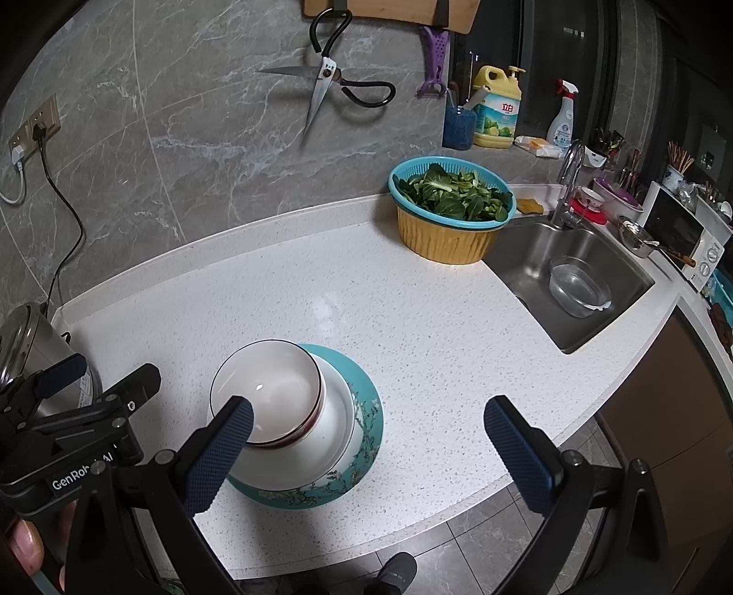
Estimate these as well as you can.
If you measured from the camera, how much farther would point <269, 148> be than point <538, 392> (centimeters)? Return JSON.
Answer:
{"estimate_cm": 6.2}
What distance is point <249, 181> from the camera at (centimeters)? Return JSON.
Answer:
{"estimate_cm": 46.9}
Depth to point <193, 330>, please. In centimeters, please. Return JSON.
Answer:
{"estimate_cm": 42.8}
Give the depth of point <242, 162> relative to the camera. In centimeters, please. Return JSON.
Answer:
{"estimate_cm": 43.5}
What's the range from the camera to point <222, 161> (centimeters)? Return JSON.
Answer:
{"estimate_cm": 41.5}
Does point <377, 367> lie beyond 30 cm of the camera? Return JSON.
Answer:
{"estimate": true}
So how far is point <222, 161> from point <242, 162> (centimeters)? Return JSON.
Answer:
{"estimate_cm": 4.0}
